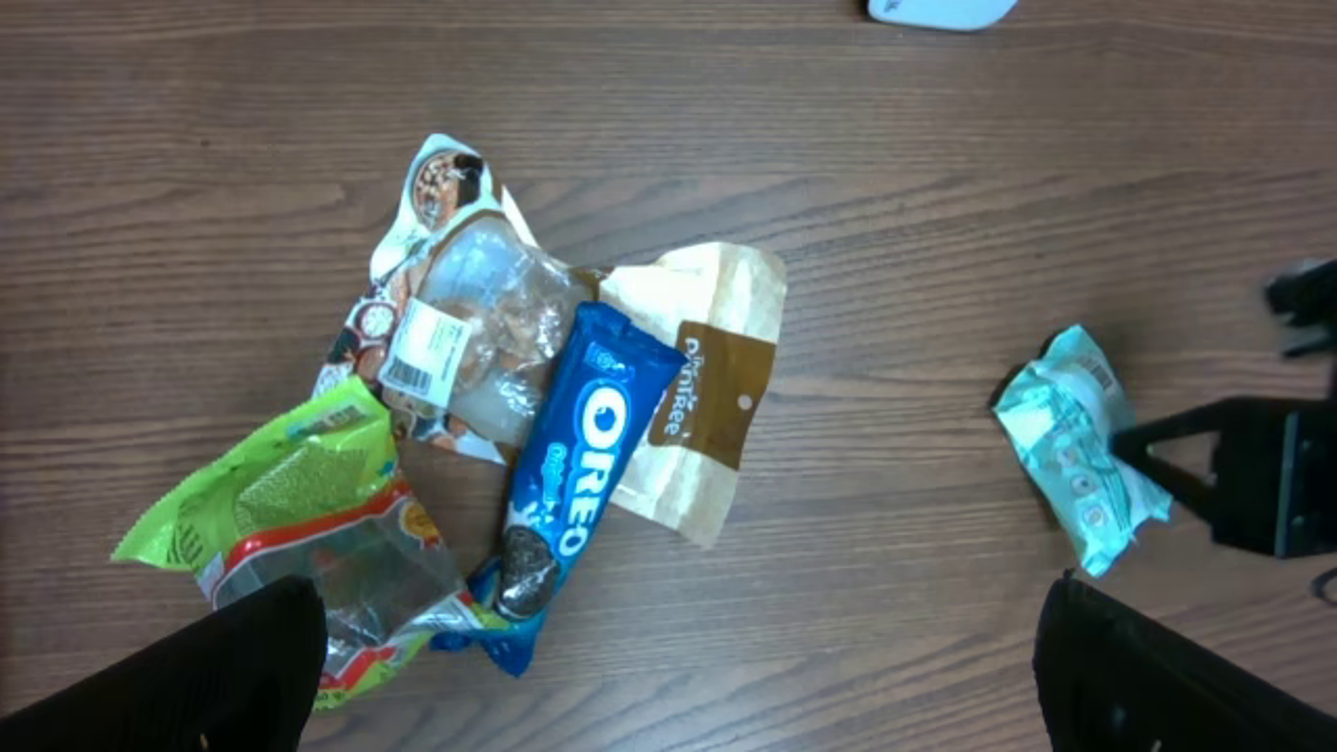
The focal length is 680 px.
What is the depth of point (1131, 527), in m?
0.398
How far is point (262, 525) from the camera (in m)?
0.295
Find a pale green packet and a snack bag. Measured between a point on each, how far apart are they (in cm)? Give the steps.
Pale green packet: at (1060, 408), depth ≈ 40.7 cm
Snack bag: at (299, 508), depth ≈ 30.9 cm
Offset in the image plane ≈ 40.7 cm
Depth offset = 40.7 − 30.9 = 9.8 cm
Total distance = √(offset in the image plane² + depth offset²) = √(40.7² + 9.8²) = 41.9 cm
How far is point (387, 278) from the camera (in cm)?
33.8
